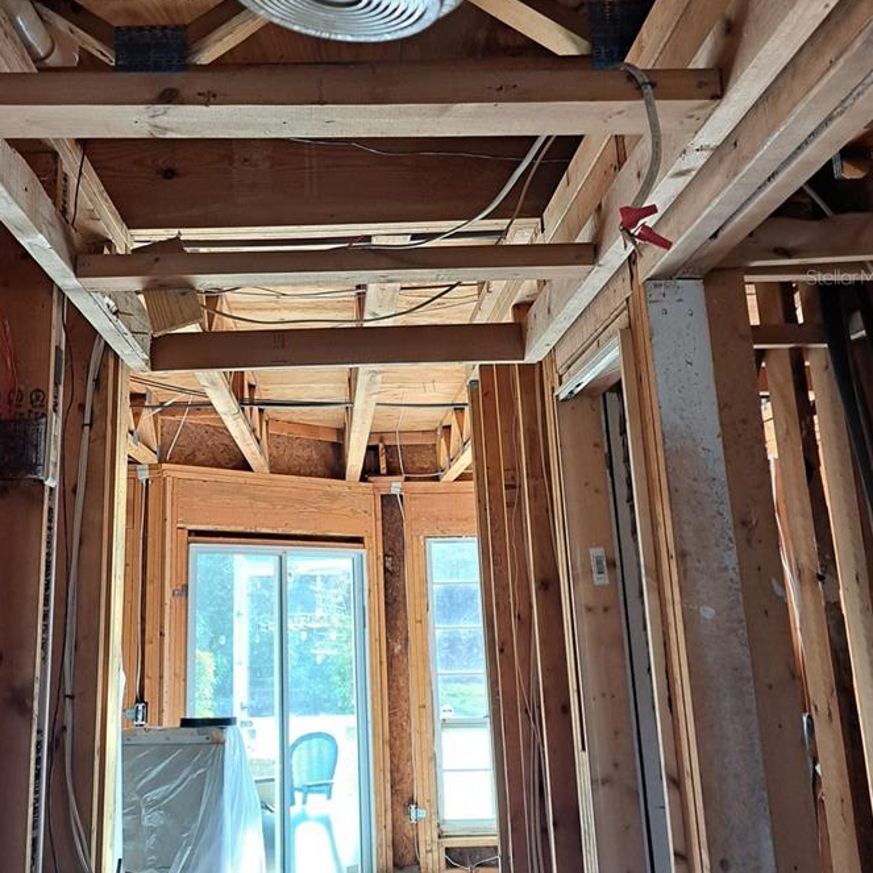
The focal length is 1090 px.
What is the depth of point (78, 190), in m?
1.941
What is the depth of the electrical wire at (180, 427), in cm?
644.0
